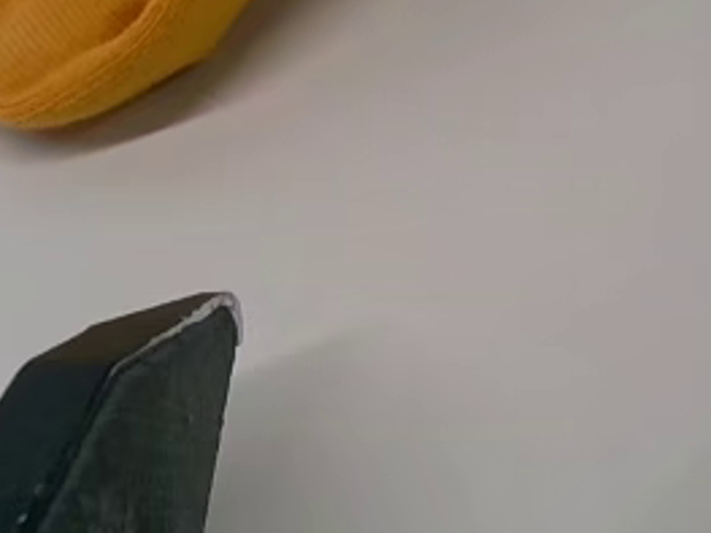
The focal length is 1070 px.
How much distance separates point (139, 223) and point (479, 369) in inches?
2.03

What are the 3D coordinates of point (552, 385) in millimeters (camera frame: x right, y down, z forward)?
(20, 12, 109)

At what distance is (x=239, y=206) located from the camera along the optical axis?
13.8 centimetres

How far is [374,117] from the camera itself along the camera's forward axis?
14.4 cm

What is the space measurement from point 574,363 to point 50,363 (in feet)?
0.18

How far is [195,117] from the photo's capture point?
15.3cm

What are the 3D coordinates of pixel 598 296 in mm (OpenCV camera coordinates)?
(26, 3, 114)

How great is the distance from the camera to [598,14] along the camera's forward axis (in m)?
0.15

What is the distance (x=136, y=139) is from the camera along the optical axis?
0.500 ft

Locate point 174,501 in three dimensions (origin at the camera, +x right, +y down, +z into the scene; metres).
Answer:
(-0.014, 0.018, 0.087)

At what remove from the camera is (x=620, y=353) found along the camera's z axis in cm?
10.9

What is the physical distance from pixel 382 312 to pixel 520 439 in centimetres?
2.3

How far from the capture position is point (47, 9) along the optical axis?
154mm

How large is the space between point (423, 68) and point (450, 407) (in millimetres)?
58

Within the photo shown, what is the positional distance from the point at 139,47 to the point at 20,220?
27 mm

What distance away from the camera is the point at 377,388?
11.3 centimetres

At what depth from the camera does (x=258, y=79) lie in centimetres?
15.6
